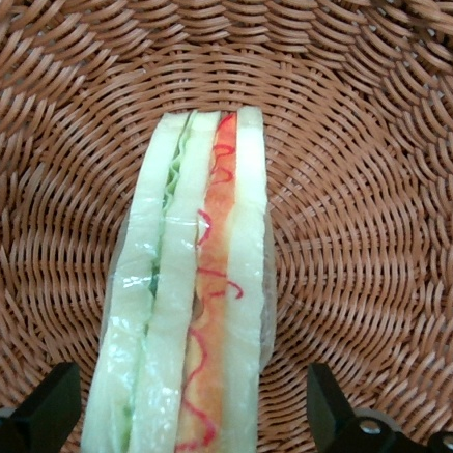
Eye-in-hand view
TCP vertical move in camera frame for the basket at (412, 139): up
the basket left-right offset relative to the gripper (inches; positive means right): +4
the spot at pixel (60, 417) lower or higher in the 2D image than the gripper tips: lower
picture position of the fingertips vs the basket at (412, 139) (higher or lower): lower
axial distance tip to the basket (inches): 2
